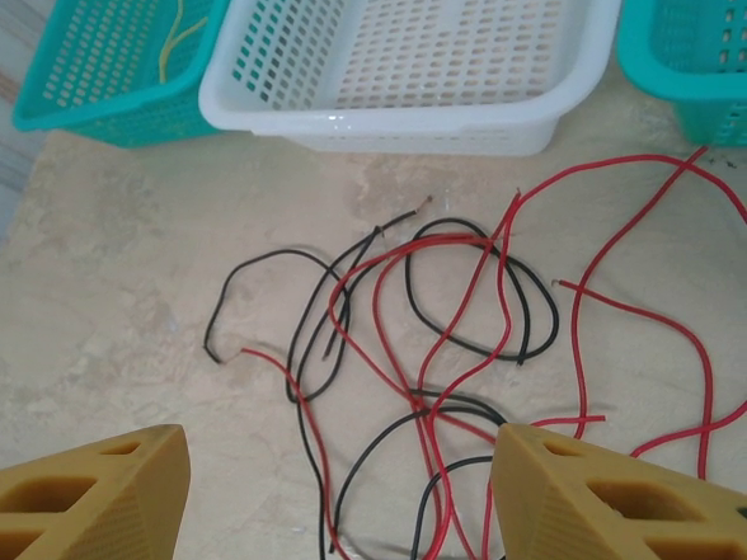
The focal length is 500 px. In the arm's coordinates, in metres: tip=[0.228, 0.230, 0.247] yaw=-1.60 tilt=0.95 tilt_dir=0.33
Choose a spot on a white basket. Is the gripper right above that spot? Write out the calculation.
White basket: at (446, 60)
Spot straight below the gripper: (525, 465)
Error right in the image ~ -0.017 m
Error up in the image ~ 0.299 m
Image right, in the arm's axes = (cos(yaw), sin(yaw)) = (cos(-1.60), sin(-1.60)) = (-0.029, -1.000)
Image up, in the arm's axes = (-sin(yaw), cos(yaw)) = (1.000, -0.029)
Move = error right * image right + error up * image up = -0.017 * (-0.029, -1.000) + 0.299 * (1.000, -0.029) = (0.299, 0.008) m
New position = tip + move = (0.228, 0.230) + (0.299, 0.008) = (0.527, 0.238) m
Distance to move = sqrt(0.299**2 + 0.008**2) = 0.299 m
Lined up (within 0.02 m)? 0.299 >= 0.02, so no
